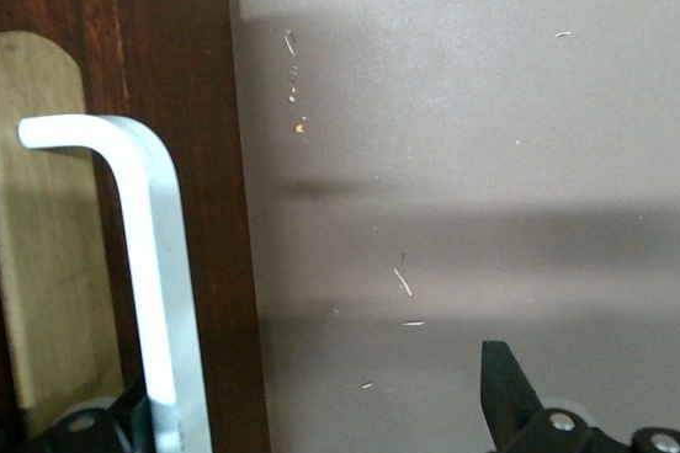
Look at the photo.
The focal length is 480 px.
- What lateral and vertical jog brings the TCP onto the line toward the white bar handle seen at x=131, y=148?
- Left by 4.5 cm, up by 7.2 cm
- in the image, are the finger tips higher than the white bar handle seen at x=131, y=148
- No
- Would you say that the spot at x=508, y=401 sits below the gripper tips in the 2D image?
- Yes
